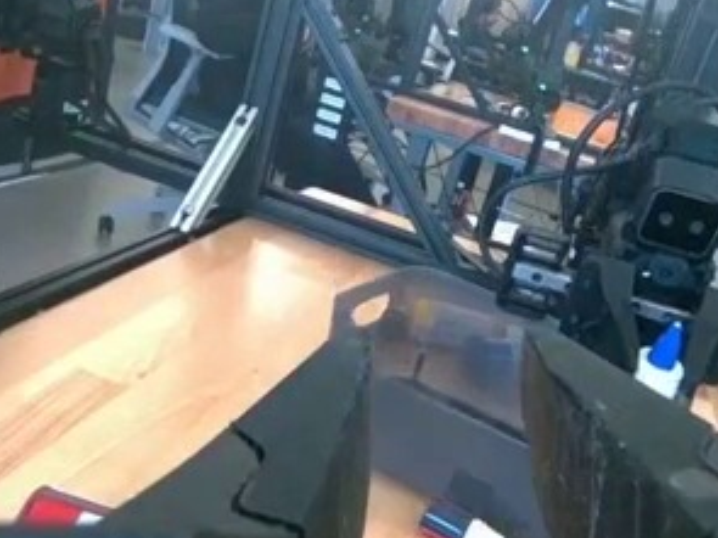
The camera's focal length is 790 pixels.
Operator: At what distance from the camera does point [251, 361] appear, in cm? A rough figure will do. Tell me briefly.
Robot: The z-distance from the camera to point [251, 361] is 52 cm.
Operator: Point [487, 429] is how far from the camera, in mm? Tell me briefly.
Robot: The depth of point [487, 429] is 398 mm.
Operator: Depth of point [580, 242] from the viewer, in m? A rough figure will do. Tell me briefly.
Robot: Point [580, 242] appears at a camera distance of 0.48 m.
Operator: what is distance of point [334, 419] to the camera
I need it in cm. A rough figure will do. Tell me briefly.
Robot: Point [334, 419] appears at a camera distance of 8 cm.
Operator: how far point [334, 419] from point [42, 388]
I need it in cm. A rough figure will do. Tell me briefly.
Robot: From point [334, 419] to point [42, 388] it is 39 cm.
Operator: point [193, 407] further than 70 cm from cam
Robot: no
